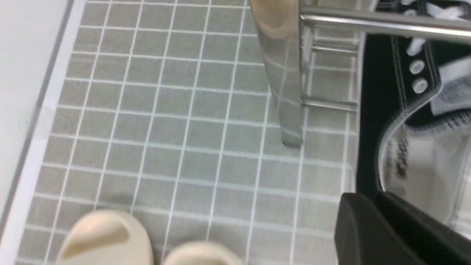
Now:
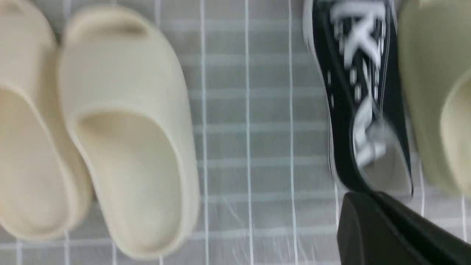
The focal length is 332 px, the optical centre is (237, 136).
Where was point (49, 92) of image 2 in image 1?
out of view
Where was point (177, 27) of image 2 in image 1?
out of view
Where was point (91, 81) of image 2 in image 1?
out of view
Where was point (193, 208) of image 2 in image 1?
out of view
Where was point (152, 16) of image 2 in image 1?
out of view
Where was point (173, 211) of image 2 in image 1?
out of view
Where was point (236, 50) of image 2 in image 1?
out of view
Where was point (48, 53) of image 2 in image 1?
out of view
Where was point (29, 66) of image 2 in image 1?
out of view
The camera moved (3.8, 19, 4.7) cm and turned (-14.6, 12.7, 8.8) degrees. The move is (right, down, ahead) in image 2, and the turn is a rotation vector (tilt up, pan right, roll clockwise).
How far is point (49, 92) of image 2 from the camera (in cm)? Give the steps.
Match in image 1: out of view, so can't triangulate
Depth by eye ~ 29.1 cm
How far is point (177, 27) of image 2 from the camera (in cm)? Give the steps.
Match in image 1: out of view, so can't triangulate
Depth by eye ~ 34.1 cm
